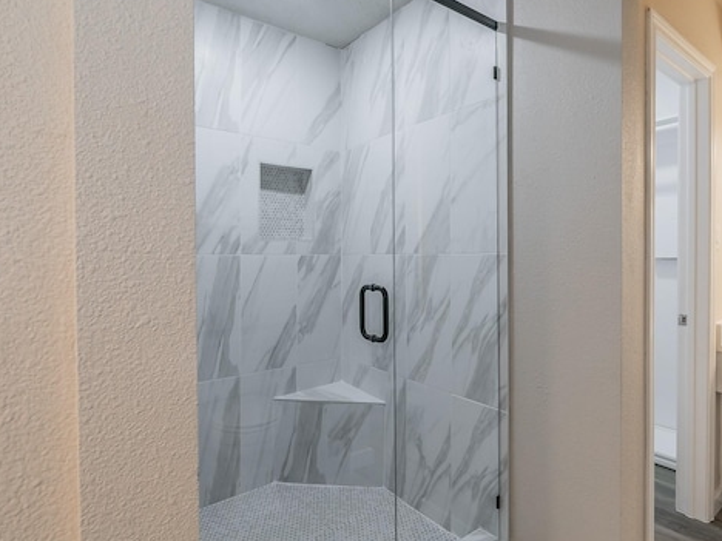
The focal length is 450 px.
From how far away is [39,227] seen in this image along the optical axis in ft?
2.24

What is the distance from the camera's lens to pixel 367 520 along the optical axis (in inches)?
85.2

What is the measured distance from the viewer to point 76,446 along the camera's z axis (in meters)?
0.70

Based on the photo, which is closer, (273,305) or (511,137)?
(511,137)

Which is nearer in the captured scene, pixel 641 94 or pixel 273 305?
pixel 641 94

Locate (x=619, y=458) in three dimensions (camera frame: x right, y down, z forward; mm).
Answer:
(861, 625, 1442)

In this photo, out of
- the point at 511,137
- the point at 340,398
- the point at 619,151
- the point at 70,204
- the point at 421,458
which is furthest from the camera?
the point at 340,398

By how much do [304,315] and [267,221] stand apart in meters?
0.57

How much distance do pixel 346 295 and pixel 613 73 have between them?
1726mm

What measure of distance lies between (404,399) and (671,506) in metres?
1.52

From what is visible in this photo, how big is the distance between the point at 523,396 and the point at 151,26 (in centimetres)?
168

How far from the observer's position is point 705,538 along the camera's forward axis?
77.4 inches

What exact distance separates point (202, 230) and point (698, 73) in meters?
2.52

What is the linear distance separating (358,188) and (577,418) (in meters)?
1.58

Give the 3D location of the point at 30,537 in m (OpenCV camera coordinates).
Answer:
(-0.44, 0.36, 0.68)

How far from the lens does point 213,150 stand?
239cm

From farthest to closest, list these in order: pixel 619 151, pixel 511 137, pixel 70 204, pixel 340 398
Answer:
pixel 340 398
pixel 511 137
pixel 619 151
pixel 70 204

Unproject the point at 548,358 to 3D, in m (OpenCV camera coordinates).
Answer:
(0.71, 0.33, 1.67)

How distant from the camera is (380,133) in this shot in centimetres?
236

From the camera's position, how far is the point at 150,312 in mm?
730

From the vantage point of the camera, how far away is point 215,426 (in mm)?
2374

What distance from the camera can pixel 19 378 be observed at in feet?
2.21

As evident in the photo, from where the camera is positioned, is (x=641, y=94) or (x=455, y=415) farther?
(x=455, y=415)
